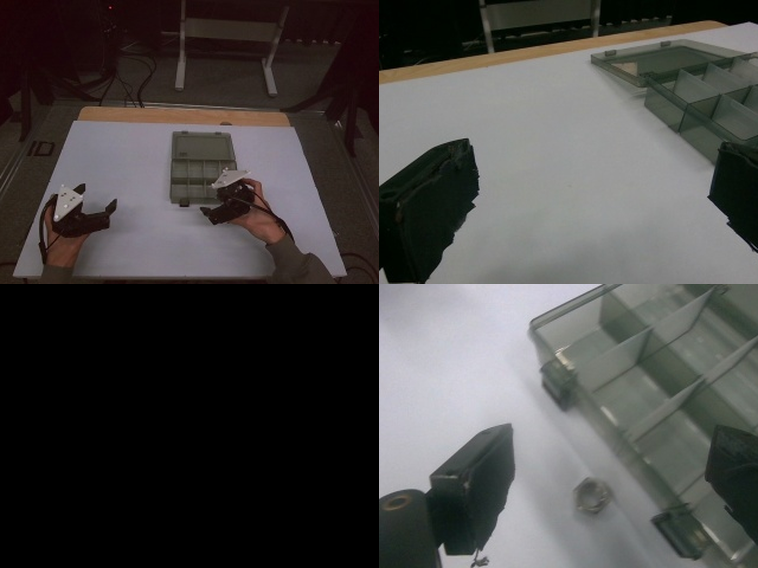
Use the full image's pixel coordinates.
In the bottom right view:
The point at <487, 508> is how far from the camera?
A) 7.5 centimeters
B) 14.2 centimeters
A
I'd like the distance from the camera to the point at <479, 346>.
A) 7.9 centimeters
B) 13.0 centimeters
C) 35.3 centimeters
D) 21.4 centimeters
D
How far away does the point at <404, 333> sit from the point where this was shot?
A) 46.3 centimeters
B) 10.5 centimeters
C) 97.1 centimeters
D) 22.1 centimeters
D
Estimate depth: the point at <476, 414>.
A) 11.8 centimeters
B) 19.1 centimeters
B
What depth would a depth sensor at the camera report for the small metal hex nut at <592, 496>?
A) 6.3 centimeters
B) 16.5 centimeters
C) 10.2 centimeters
B
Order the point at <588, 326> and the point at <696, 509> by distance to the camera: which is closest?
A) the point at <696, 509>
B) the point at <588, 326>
A
